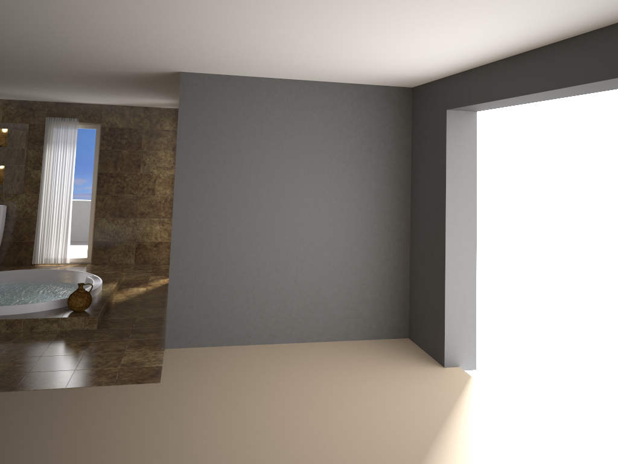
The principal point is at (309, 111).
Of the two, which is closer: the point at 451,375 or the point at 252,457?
the point at 252,457

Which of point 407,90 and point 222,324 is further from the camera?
point 407,90

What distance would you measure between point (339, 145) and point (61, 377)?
3.01 m

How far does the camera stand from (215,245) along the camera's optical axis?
482cm

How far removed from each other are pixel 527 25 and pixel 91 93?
5.67 m

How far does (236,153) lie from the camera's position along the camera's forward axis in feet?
16.2

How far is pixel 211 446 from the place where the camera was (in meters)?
3.10

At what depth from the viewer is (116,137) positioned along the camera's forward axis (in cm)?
832

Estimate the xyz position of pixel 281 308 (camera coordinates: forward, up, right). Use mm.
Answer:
(4908, -1847, -258)

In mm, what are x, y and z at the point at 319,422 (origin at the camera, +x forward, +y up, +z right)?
(3428, -2040, 69)

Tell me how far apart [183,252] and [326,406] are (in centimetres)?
185

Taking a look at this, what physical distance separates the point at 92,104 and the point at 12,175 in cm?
155

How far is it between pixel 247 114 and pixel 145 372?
2318mm

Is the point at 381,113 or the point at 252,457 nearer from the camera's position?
the point at 252,457

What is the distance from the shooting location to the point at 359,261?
5.11 metres

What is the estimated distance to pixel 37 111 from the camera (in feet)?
26.6

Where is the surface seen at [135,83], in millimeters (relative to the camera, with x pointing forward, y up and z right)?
(5752, 318, -1913)

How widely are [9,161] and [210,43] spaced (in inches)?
232

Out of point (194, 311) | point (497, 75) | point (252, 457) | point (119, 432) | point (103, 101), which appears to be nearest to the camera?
point (252, 457)

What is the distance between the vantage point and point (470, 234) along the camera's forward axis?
459cm

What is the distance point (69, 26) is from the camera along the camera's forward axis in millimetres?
3306

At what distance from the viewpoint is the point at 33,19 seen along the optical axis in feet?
10.3

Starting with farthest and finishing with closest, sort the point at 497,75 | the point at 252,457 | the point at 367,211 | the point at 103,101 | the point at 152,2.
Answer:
the point at 103,101
the point at 367,211
the point at 497,75
the point at 252,457
the point at 152,2
